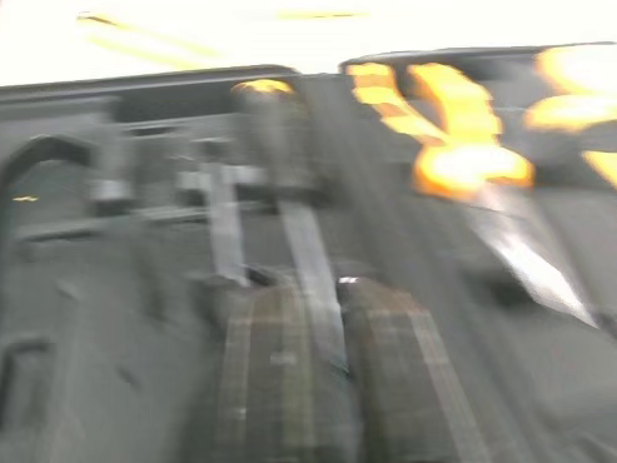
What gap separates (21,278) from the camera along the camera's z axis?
17.2 centimetres

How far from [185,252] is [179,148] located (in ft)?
0.225

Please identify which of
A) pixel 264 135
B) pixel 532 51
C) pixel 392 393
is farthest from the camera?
pixel 532 51

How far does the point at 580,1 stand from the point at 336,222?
0.394 m

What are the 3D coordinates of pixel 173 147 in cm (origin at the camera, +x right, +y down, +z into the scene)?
(-6.4, -4.0, 22.9)

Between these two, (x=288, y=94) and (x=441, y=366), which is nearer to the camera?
(x=441, y=366)

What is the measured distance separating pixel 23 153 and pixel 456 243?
18.6 centimetres

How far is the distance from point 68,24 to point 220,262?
0.939ft

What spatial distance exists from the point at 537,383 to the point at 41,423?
0.454 ft

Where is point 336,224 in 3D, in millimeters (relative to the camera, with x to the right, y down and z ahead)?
(10, -3, 185)

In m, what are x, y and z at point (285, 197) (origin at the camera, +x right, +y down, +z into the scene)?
(-0.009, -0.014, 0.193)

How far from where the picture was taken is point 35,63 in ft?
1.024

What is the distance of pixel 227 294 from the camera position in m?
0.161

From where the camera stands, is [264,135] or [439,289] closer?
[439,289]

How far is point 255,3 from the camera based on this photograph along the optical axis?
15.65 inches

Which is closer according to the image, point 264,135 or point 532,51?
point 264,135

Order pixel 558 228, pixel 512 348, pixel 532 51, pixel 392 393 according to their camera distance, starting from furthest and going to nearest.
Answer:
pixel 532 51, pixel 558 228, pixel 512 348, pixel 392 393

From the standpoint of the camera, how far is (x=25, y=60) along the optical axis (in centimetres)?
31.5

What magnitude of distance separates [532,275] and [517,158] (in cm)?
7.2

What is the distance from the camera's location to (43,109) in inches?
9.06

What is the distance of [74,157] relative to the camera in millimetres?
218

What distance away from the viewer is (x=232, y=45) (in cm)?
33.9

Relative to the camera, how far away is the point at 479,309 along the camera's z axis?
0.498ft
